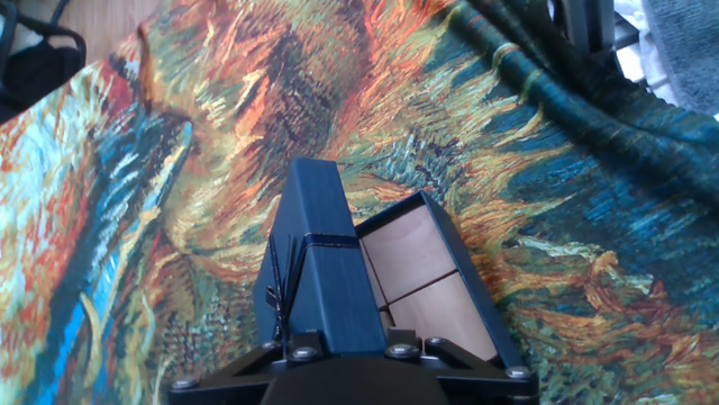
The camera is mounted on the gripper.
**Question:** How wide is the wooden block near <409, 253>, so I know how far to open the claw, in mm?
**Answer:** about 55 mm

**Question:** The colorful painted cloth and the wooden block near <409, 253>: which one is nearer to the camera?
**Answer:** the wooden block

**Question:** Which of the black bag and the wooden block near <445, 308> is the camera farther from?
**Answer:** the black bag

